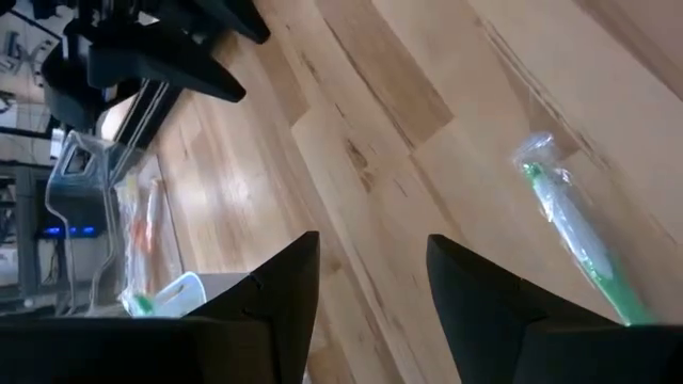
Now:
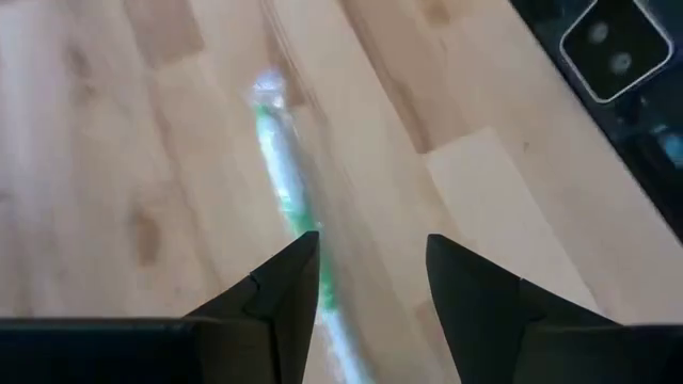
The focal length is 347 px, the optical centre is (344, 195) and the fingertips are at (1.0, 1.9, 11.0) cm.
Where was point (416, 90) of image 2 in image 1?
out of view
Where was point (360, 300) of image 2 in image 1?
out of view
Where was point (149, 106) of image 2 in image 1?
[421, 182]
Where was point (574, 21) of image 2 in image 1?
out of view
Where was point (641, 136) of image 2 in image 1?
out of view
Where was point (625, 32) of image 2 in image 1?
out of view
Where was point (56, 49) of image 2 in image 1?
[337, 148]
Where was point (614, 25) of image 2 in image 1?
out of view
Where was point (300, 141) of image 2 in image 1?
[583, 193]
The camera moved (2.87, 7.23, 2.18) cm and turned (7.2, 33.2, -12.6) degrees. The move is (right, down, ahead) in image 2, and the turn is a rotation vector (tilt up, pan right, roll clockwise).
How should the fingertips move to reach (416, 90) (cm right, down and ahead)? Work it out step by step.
In image 1: out of view, so can't triangulate
Depth by eye: about 19.8 cm
Right of the camera = (x - centre x) * depth / focal length = (416 - 344) * 19.8 / 347 = 4.1 cm
Down from the camera = (y - centre y) * depth / focal length = (90 - 195) * 19.8 / 347 = -6.0 cm
Offset = (right, down, depth) - fingertips = (4.1, -6.0, 19.8) - (1.0, 1.9, 11.0) = (3.1, -7.9, 8.8) cm
Is that point where the fingertips would close? no
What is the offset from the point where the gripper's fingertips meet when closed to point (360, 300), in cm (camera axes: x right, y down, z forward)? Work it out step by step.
In image 1: out of view, so can't triangulate
Depth by eye: about 17.2 cm
Right of the camera = (x - centre x) * depth / focal length = (360 - 344) * 17.2 / 347 = 0.8 cm
Down from the camera = (y - centre y) * depth / focal length = (300 - 195) * 17.2 / 347 = 5.2 cm
Offset = (right, down, depth) - fingertips = (0.8, 5.2, 17.2) - (1.0, 1.9, 11.0) = (-0.2, 3.3, 6.2) cm
Is that point where the fingertips would close? no
